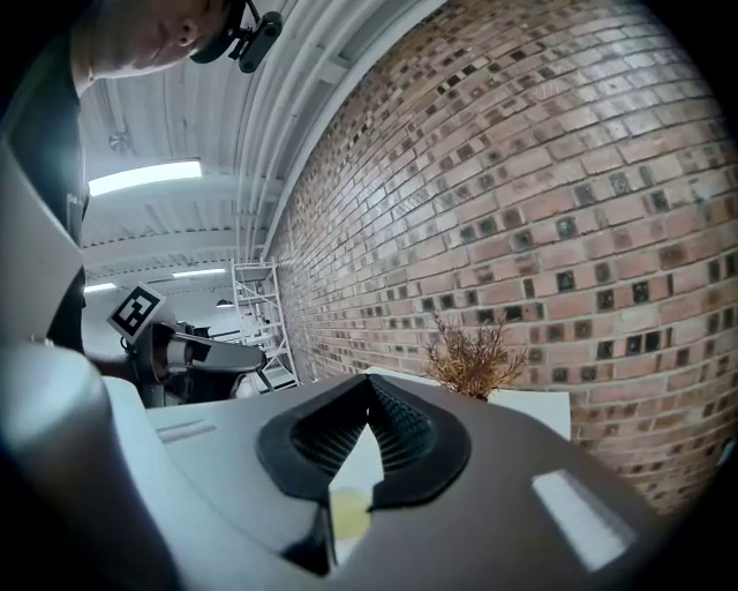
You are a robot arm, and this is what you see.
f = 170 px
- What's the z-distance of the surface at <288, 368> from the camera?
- 2.632 meters.
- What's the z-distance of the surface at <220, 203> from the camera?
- 2.075 meters.
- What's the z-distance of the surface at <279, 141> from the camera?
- 1.085 meters.
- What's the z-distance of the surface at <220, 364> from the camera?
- 0.141 meters.
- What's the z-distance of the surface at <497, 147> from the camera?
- 0.330 meters.
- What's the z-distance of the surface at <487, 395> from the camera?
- 0.298 meters.
